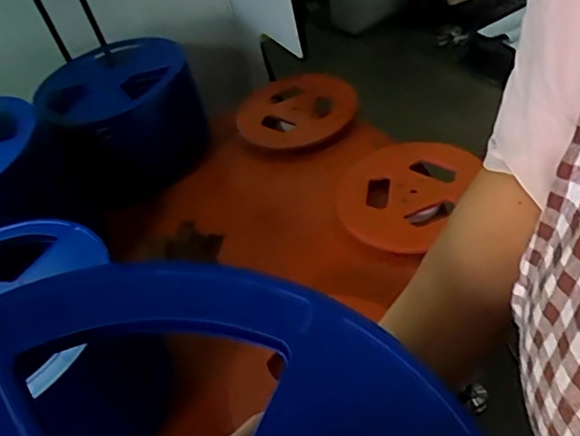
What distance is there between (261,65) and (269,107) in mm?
156

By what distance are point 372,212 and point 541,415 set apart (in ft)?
2.566

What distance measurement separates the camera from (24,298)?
0.262 metres

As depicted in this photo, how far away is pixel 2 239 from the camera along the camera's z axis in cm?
78.1

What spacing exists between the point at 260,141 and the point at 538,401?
98.7cm

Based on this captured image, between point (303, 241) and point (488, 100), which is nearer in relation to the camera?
point (303, 241)

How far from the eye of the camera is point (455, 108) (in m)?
2.216

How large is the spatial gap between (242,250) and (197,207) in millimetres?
126

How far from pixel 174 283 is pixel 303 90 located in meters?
1.017

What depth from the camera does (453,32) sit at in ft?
7.084

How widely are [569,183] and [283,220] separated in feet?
2.826

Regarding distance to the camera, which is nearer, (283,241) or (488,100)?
(283,241)

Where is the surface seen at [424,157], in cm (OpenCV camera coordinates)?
(24.6, -11.0, 105.6)

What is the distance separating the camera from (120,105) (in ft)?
3.493

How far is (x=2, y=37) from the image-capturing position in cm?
115.6

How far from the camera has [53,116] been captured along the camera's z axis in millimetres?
1012

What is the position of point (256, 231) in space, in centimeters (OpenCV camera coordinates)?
(-6.1, 2.5, 106.3)

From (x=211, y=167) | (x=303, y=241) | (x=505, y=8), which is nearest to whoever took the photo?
(x=303, y=241)

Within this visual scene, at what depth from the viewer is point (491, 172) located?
370mm

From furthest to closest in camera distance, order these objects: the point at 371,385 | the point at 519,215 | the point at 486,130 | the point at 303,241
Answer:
the point at 486,130 → the point at 303,241 → the point at 519,215 → the point at 371,385

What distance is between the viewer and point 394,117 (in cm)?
217.6

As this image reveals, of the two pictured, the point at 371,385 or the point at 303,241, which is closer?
the point at 371,385

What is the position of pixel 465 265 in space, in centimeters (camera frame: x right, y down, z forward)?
(10.3, 2.8, 34.0)
